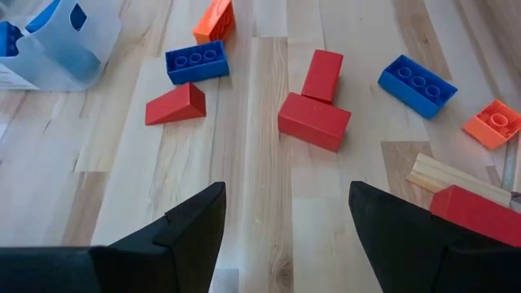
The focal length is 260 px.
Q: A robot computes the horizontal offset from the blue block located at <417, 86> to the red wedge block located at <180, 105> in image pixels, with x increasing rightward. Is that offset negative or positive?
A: Negative.
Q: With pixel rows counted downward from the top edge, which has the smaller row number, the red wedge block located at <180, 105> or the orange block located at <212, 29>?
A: The orange block.
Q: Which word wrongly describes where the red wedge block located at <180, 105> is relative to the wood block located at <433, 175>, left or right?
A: Right.
